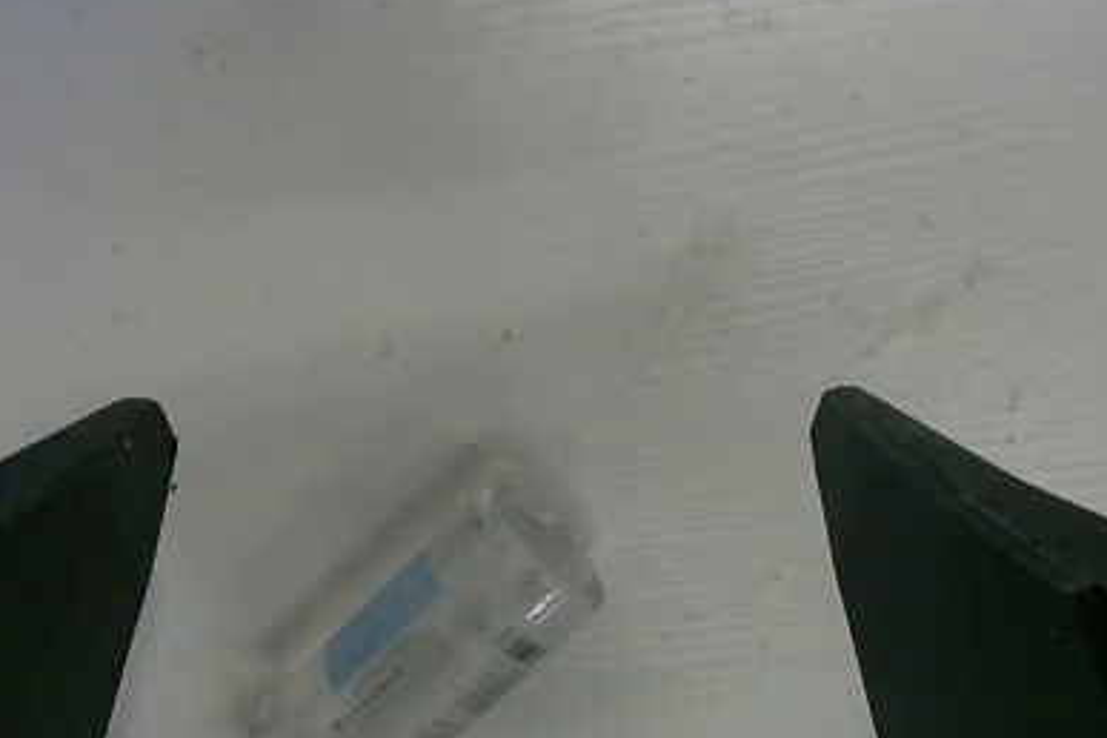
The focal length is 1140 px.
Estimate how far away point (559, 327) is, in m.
0.30
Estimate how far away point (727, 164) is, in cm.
29.1
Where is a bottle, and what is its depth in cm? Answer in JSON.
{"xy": [502, 587], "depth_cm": 27.2}
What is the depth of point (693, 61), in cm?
28.9
